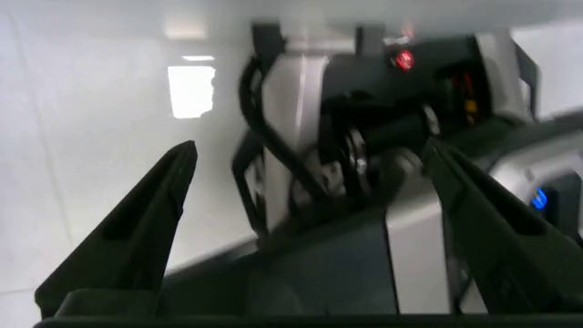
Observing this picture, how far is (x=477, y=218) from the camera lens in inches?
3.67

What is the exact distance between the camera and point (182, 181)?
0.112m

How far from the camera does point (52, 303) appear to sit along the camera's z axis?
0.066 m

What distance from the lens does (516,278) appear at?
0.077 m

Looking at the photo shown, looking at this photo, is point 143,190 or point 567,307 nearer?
point 567,307

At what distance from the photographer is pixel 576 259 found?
0.073 meters

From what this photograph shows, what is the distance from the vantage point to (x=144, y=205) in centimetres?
9.5

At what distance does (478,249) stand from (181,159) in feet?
0.351

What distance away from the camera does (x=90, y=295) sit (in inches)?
2.55

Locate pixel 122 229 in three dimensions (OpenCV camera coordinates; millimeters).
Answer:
(-49, 18, 87)

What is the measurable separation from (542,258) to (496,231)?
0.041 ft

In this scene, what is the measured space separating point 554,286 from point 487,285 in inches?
1.03

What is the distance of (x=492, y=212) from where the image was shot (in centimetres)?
8.7

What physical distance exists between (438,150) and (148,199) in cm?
10.9

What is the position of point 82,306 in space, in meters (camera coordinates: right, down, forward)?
(-0.044, 0.029, 0.063)

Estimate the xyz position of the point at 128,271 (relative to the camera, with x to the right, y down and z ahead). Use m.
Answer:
(-0.041, 0.026, 0.074)

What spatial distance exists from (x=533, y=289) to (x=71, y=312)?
0.106 meters

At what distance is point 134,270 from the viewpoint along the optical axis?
78 mm
